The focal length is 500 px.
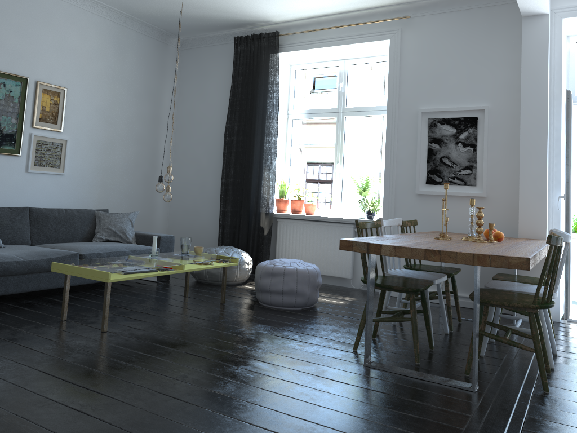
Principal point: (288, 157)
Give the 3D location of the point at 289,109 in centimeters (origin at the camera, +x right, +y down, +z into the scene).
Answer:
(2, -64, 662)

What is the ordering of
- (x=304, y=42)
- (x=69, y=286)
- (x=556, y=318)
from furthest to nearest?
(x=304, y=42)
(x=556, y=318)
(x=69, y=286)

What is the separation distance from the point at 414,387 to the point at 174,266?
200 cm

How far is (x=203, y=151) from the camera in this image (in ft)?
22.0

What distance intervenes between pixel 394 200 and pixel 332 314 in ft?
5.16

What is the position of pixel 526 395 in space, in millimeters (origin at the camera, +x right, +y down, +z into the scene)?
(1219, 1222, 2546)

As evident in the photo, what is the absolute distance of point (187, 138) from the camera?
6866 mm

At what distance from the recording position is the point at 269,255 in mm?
5862

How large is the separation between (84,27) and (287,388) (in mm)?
4819

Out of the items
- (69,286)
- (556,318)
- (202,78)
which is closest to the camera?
(69,286)

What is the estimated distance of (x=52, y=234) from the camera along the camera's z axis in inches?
193

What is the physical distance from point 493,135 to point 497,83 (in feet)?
1.67

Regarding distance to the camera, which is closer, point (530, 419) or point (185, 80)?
point (530, 419)

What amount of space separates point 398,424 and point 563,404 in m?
0.96

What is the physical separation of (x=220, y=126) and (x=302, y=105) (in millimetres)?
1128

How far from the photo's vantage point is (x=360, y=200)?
219 inches

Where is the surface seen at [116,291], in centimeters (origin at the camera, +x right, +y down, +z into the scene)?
(-159, 124, 461)

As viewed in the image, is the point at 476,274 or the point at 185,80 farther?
the point at 185,80

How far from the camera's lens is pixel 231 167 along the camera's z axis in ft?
20.4

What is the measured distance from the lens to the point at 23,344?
9.52 ft

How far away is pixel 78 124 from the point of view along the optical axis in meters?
5.67

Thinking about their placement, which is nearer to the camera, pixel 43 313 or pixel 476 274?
pixel 476 274

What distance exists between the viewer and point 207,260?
895 centimetres
